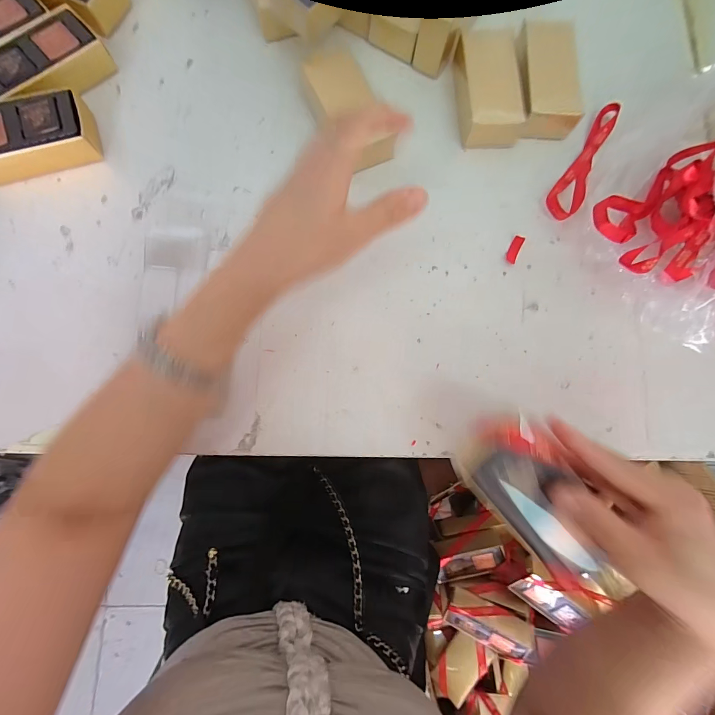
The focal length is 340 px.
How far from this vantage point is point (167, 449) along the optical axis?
24.9cm

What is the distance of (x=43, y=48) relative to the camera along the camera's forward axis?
0.325 m

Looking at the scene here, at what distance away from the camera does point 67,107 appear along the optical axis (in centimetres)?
31.3

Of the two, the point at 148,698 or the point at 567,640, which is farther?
the point at 567,640

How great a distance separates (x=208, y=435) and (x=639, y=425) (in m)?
0.406

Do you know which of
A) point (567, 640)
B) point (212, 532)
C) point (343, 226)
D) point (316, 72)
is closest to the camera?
point (343, 226)

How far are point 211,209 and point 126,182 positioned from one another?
9.0cm

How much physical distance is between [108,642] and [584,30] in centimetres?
147.5

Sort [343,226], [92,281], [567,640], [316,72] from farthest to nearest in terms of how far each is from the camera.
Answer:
[316,72] > [92,281] > [567,640] > [343,226]

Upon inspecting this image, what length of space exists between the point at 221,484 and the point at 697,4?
858 millimetres

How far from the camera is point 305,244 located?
0.198 meters

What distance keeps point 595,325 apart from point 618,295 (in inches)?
1.49

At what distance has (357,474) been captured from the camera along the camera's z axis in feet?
1.602

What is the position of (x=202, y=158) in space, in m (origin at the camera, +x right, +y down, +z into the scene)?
(-0.160, -0.206, 0.350)

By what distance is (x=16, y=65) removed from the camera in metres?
0.322

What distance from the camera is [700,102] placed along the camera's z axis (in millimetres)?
345

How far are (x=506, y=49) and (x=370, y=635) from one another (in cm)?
63.3

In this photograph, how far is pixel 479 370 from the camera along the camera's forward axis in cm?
32.9

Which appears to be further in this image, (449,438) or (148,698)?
(449,438)

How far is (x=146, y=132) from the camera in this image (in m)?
0.352

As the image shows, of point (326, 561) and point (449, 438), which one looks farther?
point (326, 561)

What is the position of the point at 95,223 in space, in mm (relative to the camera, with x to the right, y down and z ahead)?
(-258, -132, 333)

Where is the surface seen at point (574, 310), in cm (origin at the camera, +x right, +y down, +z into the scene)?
(22.0, -4.8, 34.2)
